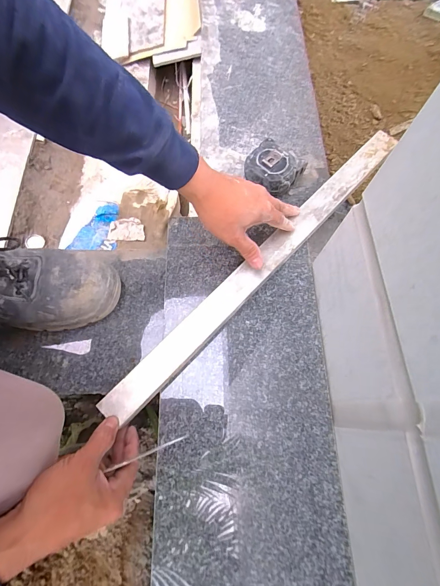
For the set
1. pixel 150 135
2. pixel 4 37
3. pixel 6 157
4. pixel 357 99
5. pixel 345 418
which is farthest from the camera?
pixel 6 157

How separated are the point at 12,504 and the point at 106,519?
82 millimetres

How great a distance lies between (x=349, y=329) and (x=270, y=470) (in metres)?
0.19

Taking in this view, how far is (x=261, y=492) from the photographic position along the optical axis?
350 millimetres

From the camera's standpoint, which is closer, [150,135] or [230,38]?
[150,135]

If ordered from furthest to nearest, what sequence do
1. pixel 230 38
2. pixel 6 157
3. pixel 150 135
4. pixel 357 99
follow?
pixel 6 157 > pixel 357 99 > pixel 230 38 > pixel 150 135

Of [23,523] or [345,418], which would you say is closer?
[23,523]

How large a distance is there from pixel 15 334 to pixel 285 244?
1.293 ft

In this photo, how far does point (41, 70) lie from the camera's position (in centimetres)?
21.8

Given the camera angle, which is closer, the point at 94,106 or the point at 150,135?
the point at 94,106

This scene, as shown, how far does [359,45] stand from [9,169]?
5.905 feet

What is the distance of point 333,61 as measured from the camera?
34.90 inches

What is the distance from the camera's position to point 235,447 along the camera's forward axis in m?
0.37

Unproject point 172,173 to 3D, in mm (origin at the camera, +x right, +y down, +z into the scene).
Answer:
(-47, -119, 307)

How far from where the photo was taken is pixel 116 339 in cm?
42.7

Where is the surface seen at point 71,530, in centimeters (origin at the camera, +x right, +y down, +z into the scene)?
(-12.8, 20.5, 26.5)

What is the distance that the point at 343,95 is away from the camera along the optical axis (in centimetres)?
81.8

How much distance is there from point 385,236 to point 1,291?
1.364 feet

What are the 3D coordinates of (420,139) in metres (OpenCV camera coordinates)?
(0.146, -0.112, 0.224)

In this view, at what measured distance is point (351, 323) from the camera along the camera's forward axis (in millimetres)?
344

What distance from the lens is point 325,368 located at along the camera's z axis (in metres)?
0.41

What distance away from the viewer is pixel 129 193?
69.23 inches

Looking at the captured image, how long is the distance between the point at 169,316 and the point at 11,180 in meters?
1.83
